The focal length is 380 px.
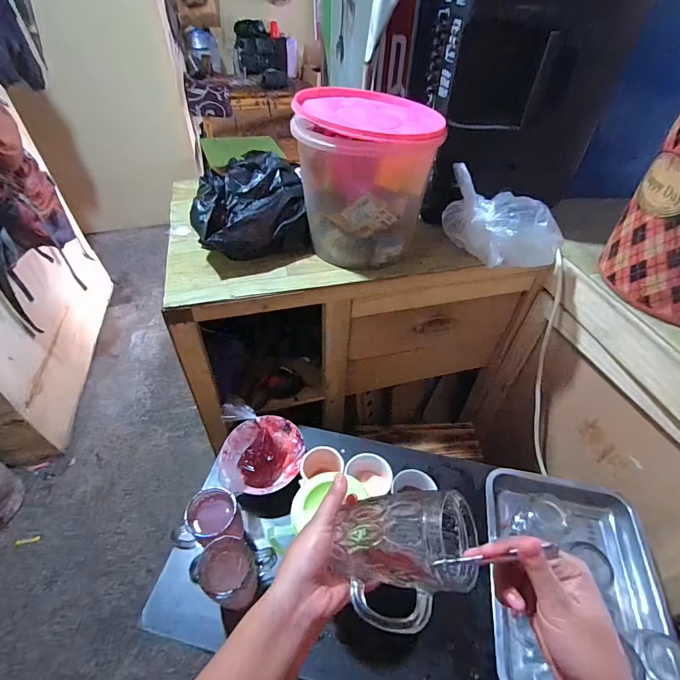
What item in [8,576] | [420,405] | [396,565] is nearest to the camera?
[396,565]

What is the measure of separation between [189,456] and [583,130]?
5.602 ft

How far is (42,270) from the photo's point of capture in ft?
5.425

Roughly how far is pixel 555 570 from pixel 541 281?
0.690 m

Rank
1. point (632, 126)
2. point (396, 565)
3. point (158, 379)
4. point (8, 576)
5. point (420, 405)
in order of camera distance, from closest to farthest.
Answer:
point (396, 565)
point (632, 126)
point (420, 405)
point (8, 576)
point (158, 379)

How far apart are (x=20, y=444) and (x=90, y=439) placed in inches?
9.66

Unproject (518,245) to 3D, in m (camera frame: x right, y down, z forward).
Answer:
(0.328, -0.174, 0.707)

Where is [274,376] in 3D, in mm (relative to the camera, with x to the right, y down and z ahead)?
(-159, 89, 929)

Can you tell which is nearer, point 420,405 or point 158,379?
point 420,405

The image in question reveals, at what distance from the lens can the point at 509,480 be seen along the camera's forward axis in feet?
2.415

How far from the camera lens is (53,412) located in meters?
1.675

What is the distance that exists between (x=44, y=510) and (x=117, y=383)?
62.5cm

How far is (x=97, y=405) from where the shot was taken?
178.5 centimetres

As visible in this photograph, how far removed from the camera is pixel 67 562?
4.456 feet

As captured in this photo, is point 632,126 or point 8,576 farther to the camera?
point 8,576

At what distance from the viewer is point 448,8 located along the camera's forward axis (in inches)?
28.25

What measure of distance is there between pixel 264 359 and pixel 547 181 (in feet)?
2.346

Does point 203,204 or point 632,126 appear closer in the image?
point 203,204

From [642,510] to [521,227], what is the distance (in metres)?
0.581

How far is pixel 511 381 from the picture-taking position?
1.023 meters

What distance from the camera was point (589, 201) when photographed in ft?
3.179

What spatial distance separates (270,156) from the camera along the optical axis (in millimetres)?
780

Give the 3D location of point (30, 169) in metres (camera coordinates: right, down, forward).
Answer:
(-1.140, -0.629, 1.417)
